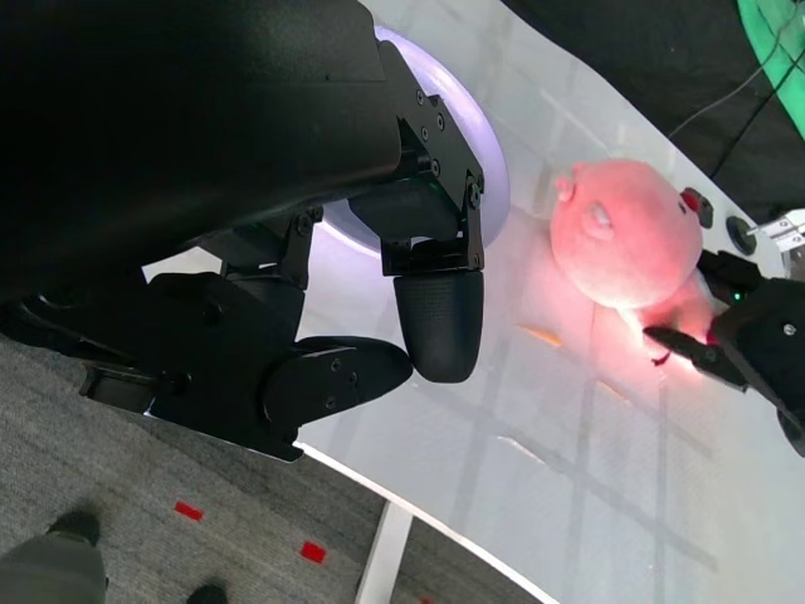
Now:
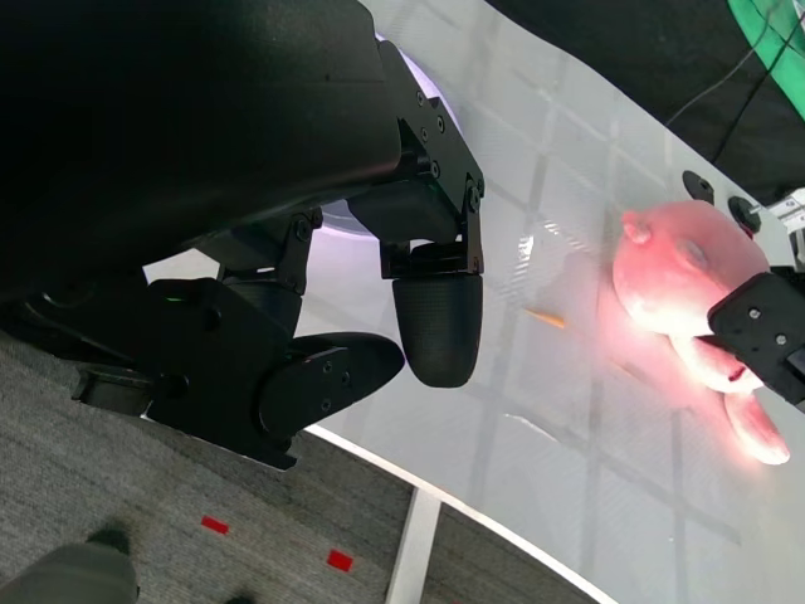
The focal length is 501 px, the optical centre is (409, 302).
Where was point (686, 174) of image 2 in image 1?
[687, 191]
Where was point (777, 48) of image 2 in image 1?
[786, 68]
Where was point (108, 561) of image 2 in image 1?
[76, 561]
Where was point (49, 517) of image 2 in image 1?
[17, 497]
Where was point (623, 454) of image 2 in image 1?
[608, 479]
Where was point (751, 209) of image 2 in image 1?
[748, 230]
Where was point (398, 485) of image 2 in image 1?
hidden
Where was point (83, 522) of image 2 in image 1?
[53, 503]
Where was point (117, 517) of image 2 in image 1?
[89, 499]
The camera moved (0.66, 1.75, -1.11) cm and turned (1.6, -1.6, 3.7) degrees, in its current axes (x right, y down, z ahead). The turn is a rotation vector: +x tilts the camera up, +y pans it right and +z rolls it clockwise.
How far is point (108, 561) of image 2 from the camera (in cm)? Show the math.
In image 1: (76, 561)
Lens distortion: small
Without the rotation = (76, 561) rotated by (-1.6, 1.6, -3.7) degrees = (109, 595)
Parallax in y = 595 - 561 = 34 px
Pixels from centre = 595 - 302 = 293 px
Depth = (focal length * move down - pixels from centre * move ahead) / parallax = (501 * 1.75 - 293 * (-1.11)) / 34 = (876.75 - (-325.23)) / 34 = 1201.98 / 34 = 35.4 cm
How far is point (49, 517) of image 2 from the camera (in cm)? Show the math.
In image 1: (17, 497)
Lens distortion: small
Without the rotation = (17, 497) rotated by (-1.6, 1.6, -3.7) degrees = (48, 533)
Parallax in y = 533 - 517 = 16 px
Pixels from centre = 533 - 302 = 231 px
Depth = (focal length * move down - pixels from centre * move ahead) / parallax = (501 * 1.75 - 231 * (-1.11)) / 16 = (876.75 - (-256.41)) / 16 = 1133.16 / 16 = 70.8 cm
